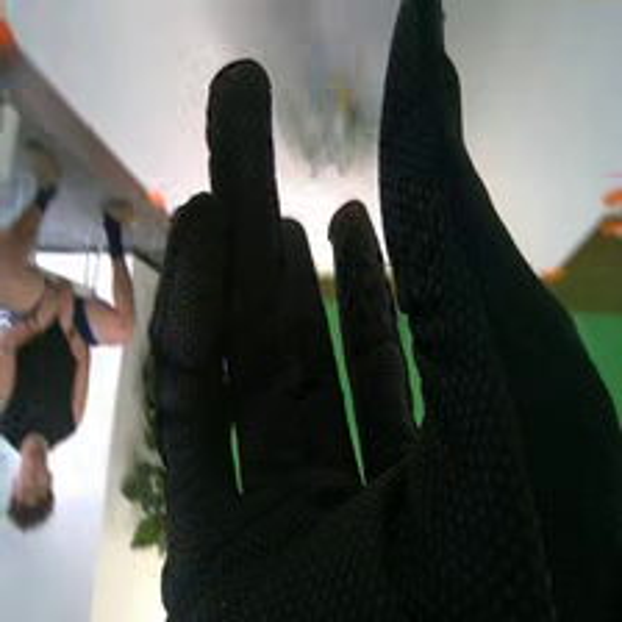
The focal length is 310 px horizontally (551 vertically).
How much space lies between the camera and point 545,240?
21.9 cm

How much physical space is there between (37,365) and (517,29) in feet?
7.374

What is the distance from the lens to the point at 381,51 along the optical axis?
0.422ft

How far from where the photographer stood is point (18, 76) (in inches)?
6.22

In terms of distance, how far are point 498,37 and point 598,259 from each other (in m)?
0.186

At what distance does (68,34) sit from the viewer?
0.136 metres

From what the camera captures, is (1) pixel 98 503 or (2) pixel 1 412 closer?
(2) pixel 1 412

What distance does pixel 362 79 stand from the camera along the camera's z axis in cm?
13.9

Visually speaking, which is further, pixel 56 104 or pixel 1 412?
pixel 1 412

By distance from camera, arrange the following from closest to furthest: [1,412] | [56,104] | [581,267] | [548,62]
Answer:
[548,62] → [56,104] → [581,267] → [1,412]

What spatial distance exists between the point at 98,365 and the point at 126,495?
0.641m

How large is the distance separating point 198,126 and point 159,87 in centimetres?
2.3

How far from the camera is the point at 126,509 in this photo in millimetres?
2512

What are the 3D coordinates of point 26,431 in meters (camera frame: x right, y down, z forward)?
(-1.520, 0.365, 1.644)

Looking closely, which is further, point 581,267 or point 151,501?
point 151,501

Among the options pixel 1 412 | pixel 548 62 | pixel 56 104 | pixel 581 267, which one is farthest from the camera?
pixel 1 412

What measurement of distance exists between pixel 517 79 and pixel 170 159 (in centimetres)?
18.6

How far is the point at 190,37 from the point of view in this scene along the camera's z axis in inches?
5.19

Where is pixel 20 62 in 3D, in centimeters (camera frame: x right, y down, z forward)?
(-14.3, -6.8, 15.2)

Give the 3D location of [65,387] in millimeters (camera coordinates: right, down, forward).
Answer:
(-1458, 259, 1821)

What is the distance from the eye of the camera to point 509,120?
14.6cm

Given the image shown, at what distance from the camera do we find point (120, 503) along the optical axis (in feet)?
8.165

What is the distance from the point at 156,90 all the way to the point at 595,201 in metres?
0.245
